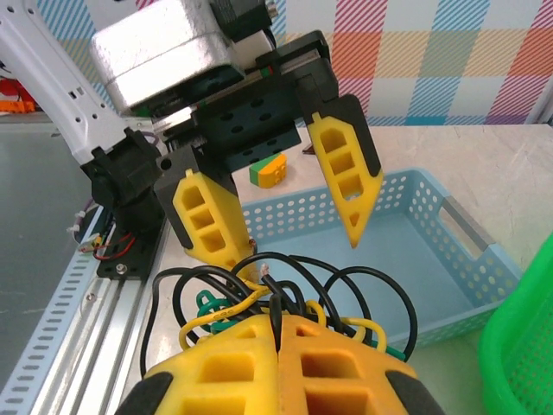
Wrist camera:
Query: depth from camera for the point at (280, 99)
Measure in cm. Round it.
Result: about 17 cm
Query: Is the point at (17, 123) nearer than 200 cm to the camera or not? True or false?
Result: true
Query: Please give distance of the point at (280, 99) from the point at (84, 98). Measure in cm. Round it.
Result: about 31 cm
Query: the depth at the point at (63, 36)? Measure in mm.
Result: about 628 mm
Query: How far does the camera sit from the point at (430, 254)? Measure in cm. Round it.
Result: about 46 cm
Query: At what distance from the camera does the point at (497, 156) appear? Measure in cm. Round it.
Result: about 61 cm
